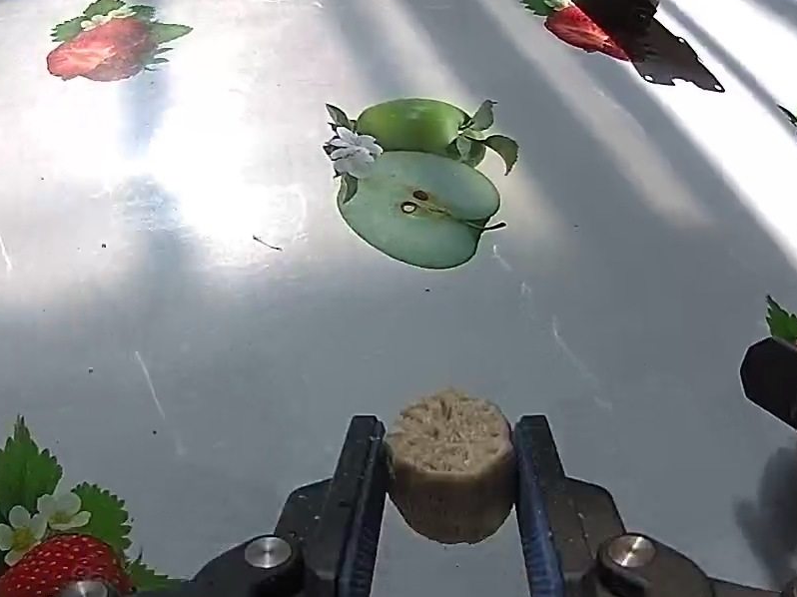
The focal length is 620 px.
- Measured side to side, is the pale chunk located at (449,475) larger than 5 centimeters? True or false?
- false
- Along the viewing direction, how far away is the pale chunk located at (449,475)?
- Its depth is about 10.6 centimeters.
